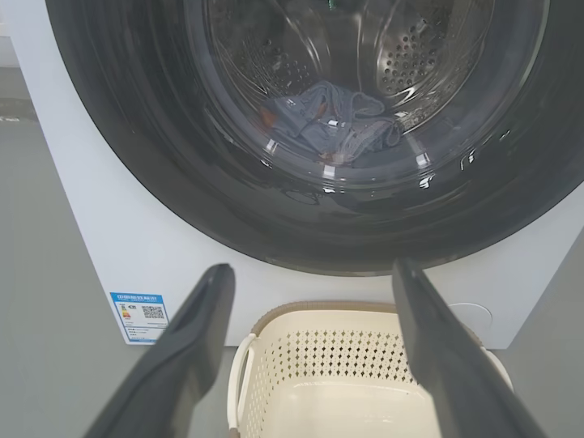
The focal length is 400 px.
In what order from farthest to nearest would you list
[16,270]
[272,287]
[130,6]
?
[16,270]
[272,287]
[130,6]

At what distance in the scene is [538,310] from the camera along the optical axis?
648mm

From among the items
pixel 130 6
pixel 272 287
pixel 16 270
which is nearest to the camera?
pixel 130 6

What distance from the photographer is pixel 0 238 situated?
2.603 feet

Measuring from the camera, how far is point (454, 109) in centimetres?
37.1

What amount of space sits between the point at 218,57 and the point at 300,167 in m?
0.130

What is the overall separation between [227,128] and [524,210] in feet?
0.964

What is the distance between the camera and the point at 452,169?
0.377 metres

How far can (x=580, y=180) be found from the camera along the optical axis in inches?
13.44

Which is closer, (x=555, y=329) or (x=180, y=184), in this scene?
(x=180, y=184)

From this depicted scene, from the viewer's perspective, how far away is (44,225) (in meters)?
0.821

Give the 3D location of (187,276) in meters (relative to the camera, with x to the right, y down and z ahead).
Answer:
(-0.126, 0.070, 0.498)

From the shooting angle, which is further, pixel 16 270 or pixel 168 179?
pixel 16 270

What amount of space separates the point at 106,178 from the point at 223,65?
0.547 feet

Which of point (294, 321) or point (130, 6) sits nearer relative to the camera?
point (130, 6)

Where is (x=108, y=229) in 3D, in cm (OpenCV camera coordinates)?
(-20.1, 1.2, 45.4)

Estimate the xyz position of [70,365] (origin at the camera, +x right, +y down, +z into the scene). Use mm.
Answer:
(-310, 207, 586)

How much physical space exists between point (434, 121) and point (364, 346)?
316mm

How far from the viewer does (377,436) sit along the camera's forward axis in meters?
0.516

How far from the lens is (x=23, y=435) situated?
1.675 ft

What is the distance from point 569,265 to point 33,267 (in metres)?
0.994

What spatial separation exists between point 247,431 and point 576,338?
0.534 metres

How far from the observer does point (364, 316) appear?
51.2 cm
